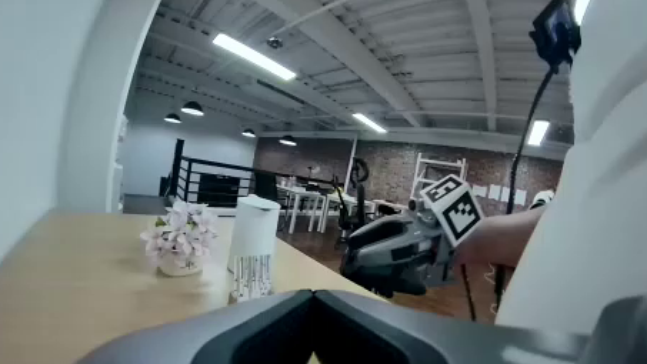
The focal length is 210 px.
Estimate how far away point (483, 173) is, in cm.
357.3
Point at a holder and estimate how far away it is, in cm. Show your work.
Location: (250, 271)
Edge pixels: (233, 279), (271, 277)
Apparent span = √((271 - 233)² + (279 - 277)²) = 38 px
Physical span ≈ 8.5 cm
Depth = focal length · physical span / apparent span = 210 · 8.5 / 38 = 47.0 cm
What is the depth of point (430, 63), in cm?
261.0
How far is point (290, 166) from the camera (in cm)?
488.4
